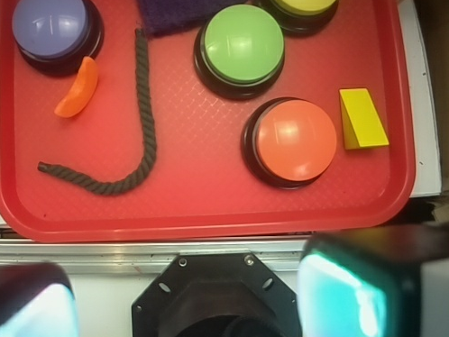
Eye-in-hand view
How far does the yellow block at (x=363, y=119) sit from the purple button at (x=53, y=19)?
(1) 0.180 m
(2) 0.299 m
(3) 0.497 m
2
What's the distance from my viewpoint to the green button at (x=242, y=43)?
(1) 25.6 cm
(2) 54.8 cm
1
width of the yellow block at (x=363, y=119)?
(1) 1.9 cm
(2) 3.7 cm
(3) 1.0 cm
2
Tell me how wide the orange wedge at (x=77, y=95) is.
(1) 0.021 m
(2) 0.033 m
1
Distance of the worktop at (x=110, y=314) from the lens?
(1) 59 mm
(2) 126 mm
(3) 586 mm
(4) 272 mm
4
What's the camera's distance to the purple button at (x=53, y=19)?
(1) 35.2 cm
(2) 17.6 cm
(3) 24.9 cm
3
